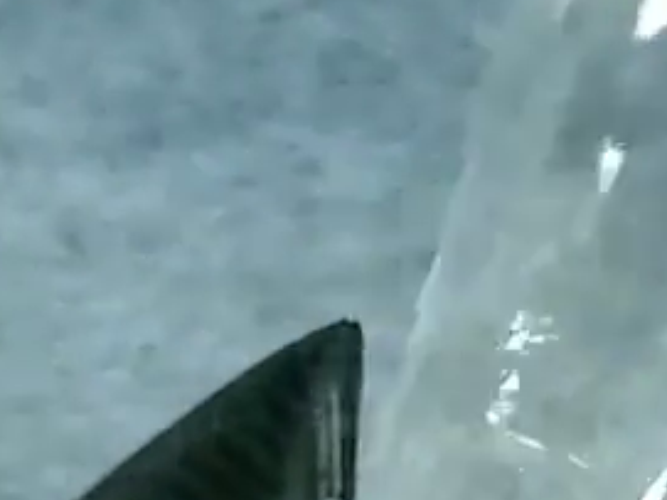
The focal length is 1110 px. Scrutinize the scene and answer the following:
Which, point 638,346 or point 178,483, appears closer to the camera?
point 178,483

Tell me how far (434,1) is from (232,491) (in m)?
0.057

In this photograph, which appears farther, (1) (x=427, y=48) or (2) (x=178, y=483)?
(1) (x=427, y=48)

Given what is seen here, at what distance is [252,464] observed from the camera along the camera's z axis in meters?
0.104

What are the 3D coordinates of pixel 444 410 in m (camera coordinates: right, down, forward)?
(0.015, 0.021, 0.150)

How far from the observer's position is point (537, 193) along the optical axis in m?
0.133

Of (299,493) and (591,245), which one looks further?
(591,245)

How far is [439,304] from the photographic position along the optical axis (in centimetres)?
14.3

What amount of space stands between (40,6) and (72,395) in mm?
55

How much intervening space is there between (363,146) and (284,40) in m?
0.016

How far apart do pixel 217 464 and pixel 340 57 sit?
0.049 m

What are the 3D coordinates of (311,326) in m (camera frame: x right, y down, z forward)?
(-0.003, 0.010, 0.148)

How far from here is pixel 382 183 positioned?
0.445 ft

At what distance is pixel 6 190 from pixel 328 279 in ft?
0.135

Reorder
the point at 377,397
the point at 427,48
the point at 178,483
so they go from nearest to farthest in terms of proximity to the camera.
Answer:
the point at 178,483 → the point at 427,48 → the point at 377,397

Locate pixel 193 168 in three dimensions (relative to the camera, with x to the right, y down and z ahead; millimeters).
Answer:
(-17, -10, 139)

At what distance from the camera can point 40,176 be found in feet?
0.466

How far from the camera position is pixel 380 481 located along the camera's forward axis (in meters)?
0.159

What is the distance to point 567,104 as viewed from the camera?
12.7 centimetres

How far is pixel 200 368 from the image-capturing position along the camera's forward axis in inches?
6.06

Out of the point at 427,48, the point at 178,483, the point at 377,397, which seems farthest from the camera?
the point at 377,397

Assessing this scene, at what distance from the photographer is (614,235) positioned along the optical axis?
134 millimetres

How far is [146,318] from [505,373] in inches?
1.87
